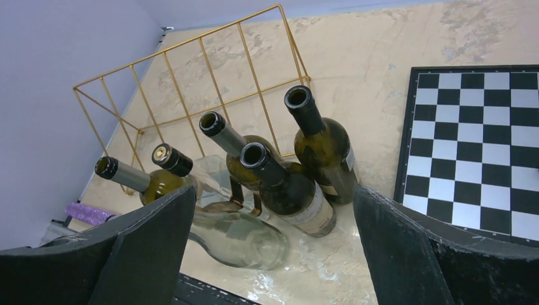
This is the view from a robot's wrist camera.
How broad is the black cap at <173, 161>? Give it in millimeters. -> 28 mm
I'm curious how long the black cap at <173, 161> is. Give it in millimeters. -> 52 mm
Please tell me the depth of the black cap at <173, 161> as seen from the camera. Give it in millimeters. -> 337 mm
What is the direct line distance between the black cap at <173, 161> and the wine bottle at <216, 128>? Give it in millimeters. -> 76 mm
